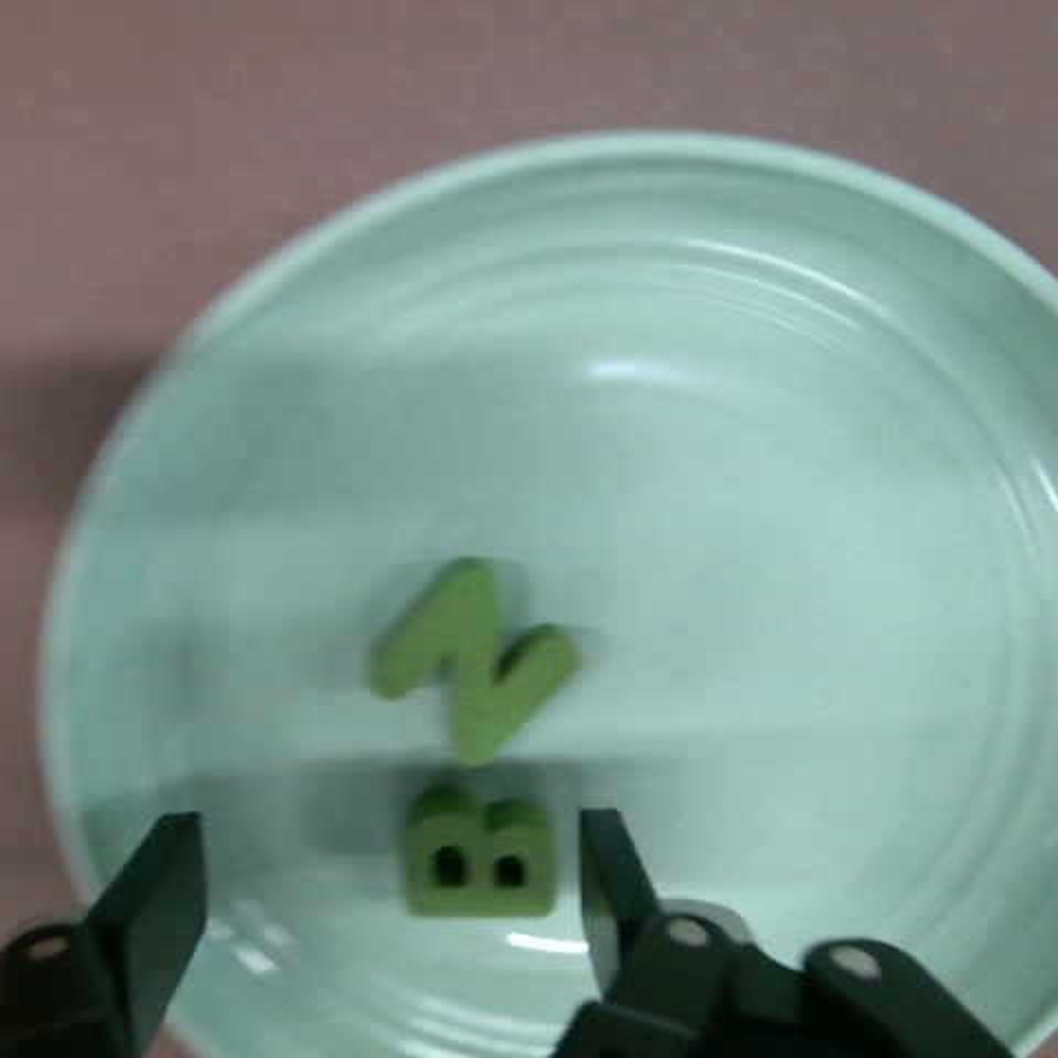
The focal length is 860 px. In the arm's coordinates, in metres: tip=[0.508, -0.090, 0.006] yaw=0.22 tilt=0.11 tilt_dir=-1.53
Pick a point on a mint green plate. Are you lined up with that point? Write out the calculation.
Mint green plate: at (765, 428)
Where the gripper would land: (392, 822)
Error right in the picture ≈ 0.069 m
Error up in the picture ≈ 0.078 m
Picture right, in the arm's axes = (cos(yaw), sin(yaw)) = (cos(0.22), sin(0.22)) = (0.976, 0.218)
Picture up, in the arm's axes = (-sin(yaw), cos(yaw)) = (-0.218, 0.976)
Move = error right * picture right + error up * picture up = 0.069 * (0.976, 0.218) + 0.078 * (-0.218, 0.976) = (0.050, 0.091) m
Goal = tip + move = (0.508, -0.090) + (0.050, 0.091) = (0.558, 0.001) m
Length of the move = sqrt(0.050^2 + 0.091^2) = 0.104 m
Lined up (within 0.02 m)? 0.104 >= 0.02, so no
